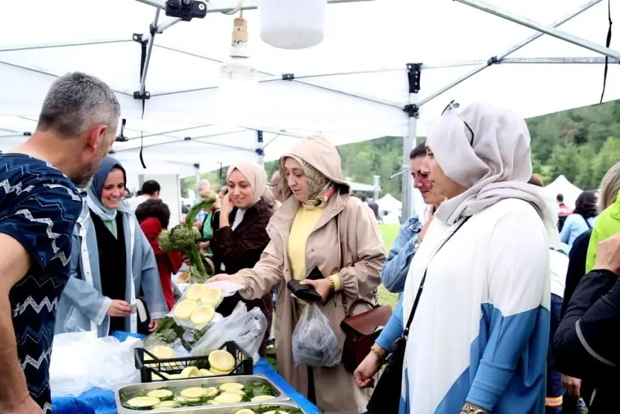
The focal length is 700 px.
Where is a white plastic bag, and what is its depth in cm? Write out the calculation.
Location: (90, 363)
Endpoints: (49, 367), (133, 358)
Apparent size = √((133 − 49)² + (367 − 358)²) = 84 px
Physical size ≈ 30.9 cm
Depth = focal length × physical size ÷ apparent size = 700 × 30.9 ÷ 84 = 257.5 cm
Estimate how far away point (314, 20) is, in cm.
258.5
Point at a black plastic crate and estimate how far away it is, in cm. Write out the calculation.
Location: (186, 361)
Endpoints: (136, 365), (253, 361)
Apparent size = √((253 − 136)² + (365 − 361)²) = 117 px
Physical size ≈ 41.4 cm
Depth = focal length × physical size ÷ apparent size = 700 × 41.4 ÷ 117 = 247.7 cm
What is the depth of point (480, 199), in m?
1.915
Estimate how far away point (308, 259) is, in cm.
299.9
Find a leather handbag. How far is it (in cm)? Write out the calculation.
Location: (362, 332)
Endpoints: (345, 369), (374, 303)
Apparent size = √((374 − 345)² + (369 − 303)²) = 72 px
Physical size ≈ 28.3 cm
Depth = focal length × physical size ÷ apparent size = 700 × 28.3 ÷ 72 = 275.1 cm
